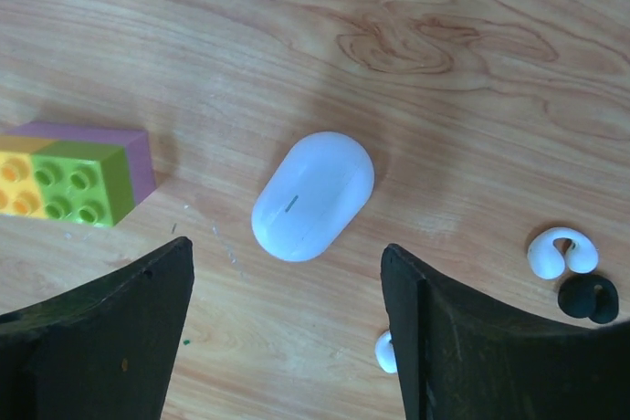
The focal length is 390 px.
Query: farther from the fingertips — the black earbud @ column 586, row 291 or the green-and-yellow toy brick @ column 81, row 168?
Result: The black earbud
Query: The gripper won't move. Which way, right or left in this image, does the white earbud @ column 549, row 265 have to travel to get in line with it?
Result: Left
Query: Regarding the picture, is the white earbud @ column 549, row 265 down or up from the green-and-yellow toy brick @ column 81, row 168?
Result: Down
